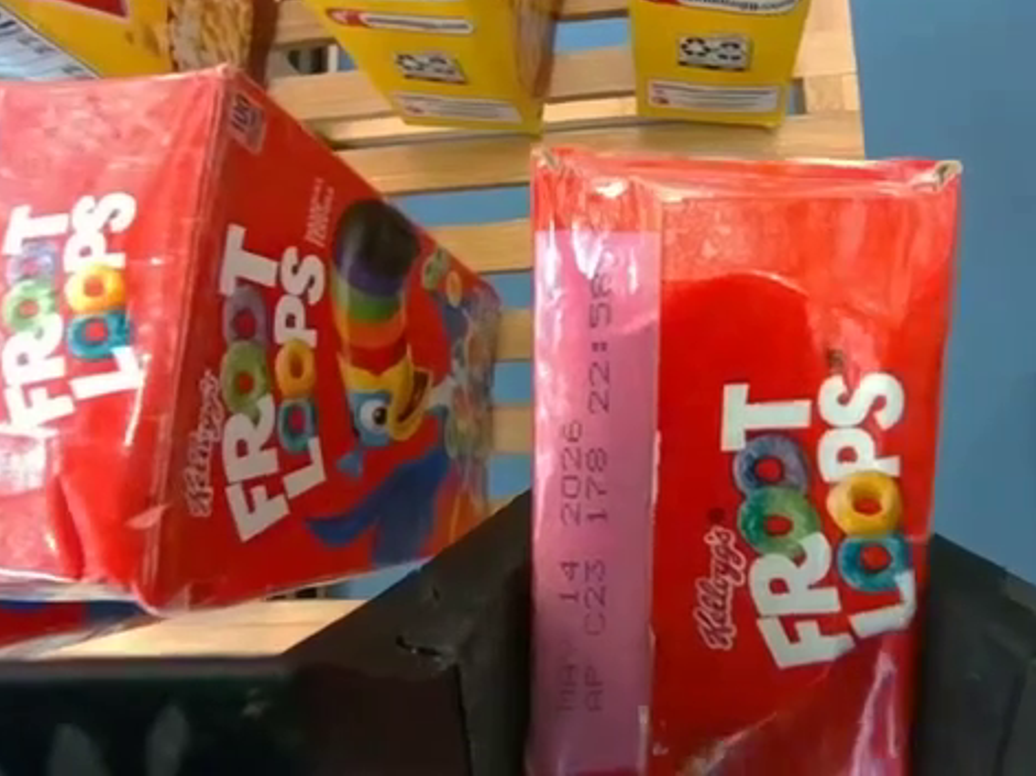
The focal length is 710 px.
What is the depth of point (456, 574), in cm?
7.4
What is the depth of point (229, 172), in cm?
9.4
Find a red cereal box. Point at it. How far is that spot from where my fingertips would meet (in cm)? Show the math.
Where the fingertips would meet: at (690, 511), depth ≈ 11.0 cm
Red cereal box: at (205, 335), depth ≈ 9.1 cm
Ahead = object depth − fingertip depth = 9.1 − 11.0 = -1.9 cm
Right of the fingertips ≈ -6.4 cm
Down from the fingertips ≈ -2.6 cm
Distance = √(ahead² + right² + down²) = √((-1.9)² + (-6.4)² + (-2.6)²) = 7.2 cm
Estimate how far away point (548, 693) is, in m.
0.074
